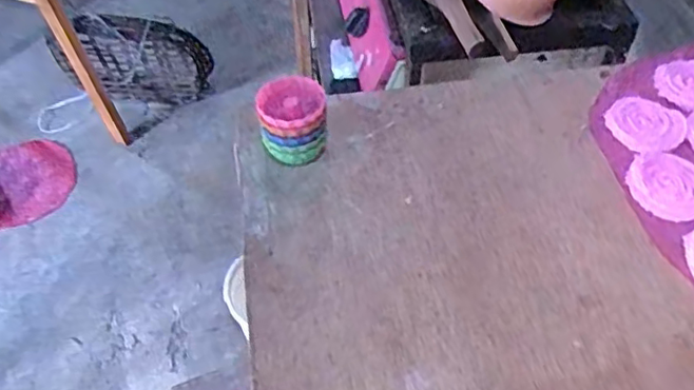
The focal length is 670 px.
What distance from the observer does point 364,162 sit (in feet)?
2.073

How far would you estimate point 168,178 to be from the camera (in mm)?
1908

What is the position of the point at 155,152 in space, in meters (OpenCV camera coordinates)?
(-0.573, -0.128, 1.997)

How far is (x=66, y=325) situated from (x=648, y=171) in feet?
4.788

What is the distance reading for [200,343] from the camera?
1.596 m

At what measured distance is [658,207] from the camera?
59.0cm

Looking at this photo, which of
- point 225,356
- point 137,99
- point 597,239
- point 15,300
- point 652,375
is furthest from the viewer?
point 137,99

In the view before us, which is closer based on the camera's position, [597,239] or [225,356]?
[597,239]

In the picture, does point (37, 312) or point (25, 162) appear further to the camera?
point (25, 162)

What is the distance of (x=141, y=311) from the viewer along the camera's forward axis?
1.656 meters

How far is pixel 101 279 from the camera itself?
1.712 meters

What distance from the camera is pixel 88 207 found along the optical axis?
1.903 metres

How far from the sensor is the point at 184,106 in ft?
7.189

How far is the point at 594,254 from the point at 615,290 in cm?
3.6

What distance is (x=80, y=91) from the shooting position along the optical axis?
2051 millimetres

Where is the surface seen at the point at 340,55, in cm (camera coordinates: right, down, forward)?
(-1.1, -22.4, 106.9)

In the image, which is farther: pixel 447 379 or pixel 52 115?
pixel 52 115

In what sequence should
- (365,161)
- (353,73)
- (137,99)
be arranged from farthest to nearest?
(137,99) > (353,73) > (365,161)

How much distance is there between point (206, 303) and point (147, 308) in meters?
0.154

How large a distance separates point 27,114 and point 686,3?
1.908 meters

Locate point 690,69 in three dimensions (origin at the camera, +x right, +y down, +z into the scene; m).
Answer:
(0.361, -0.133, 0.702)

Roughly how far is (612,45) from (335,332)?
0.612m

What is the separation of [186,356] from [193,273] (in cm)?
20.6
